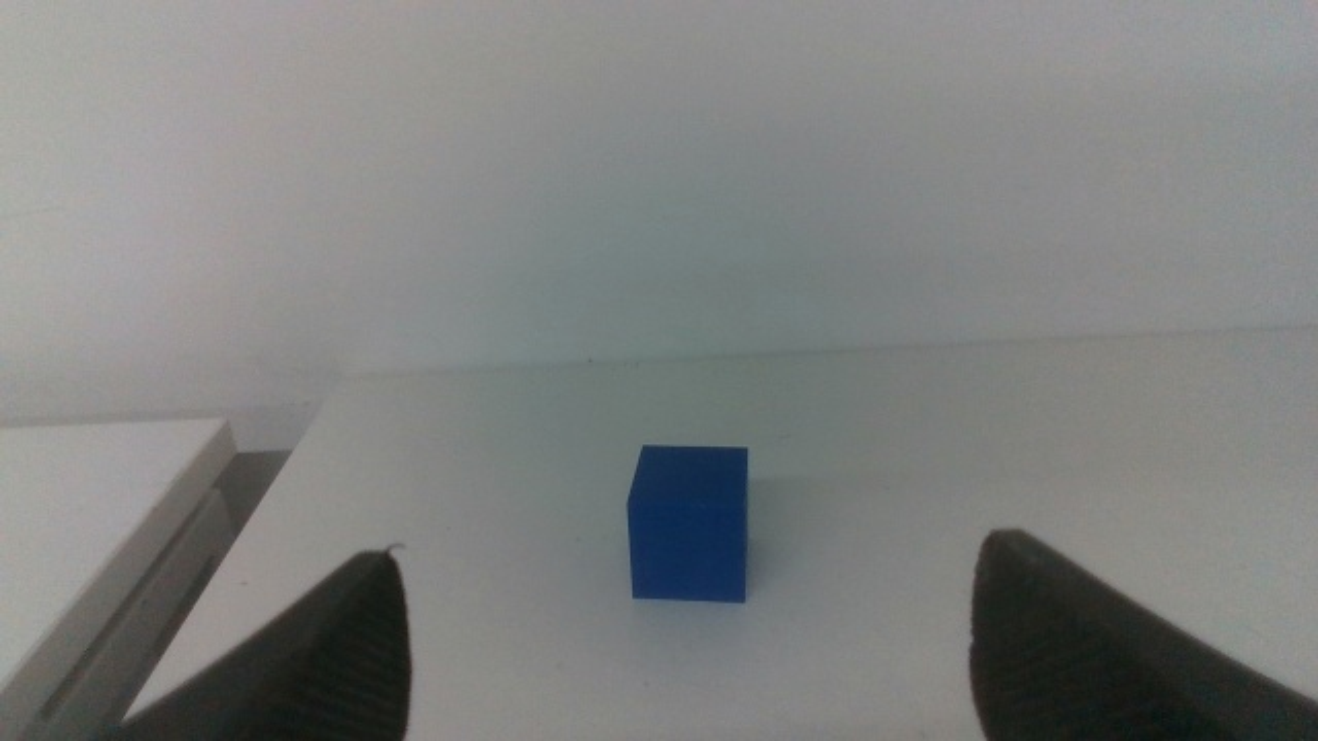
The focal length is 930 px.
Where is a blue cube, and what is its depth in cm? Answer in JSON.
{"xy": [688, 482], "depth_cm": 40.6}
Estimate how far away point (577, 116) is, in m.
0.567
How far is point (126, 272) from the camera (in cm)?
60.8
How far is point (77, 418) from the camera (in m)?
0.655
